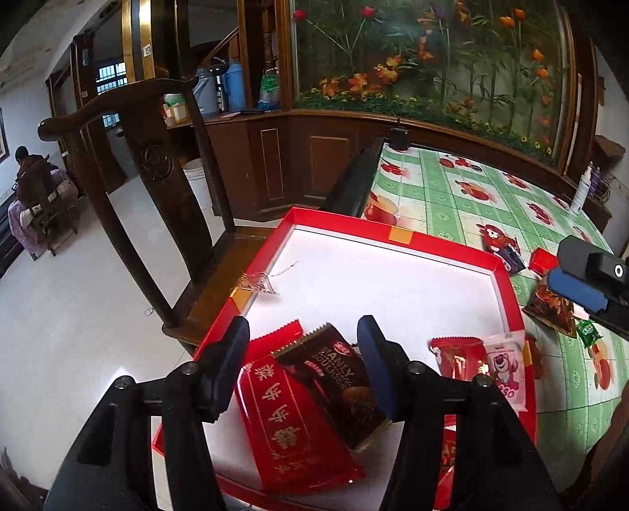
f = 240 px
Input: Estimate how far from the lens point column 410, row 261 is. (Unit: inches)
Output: 9.6 in
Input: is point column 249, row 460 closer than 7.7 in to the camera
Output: Yes
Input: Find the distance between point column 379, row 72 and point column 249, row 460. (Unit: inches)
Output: 57.9 in
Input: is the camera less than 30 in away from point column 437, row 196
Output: Yes
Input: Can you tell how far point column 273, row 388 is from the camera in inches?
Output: 5.0 in
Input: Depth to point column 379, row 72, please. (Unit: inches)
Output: 37.9 in
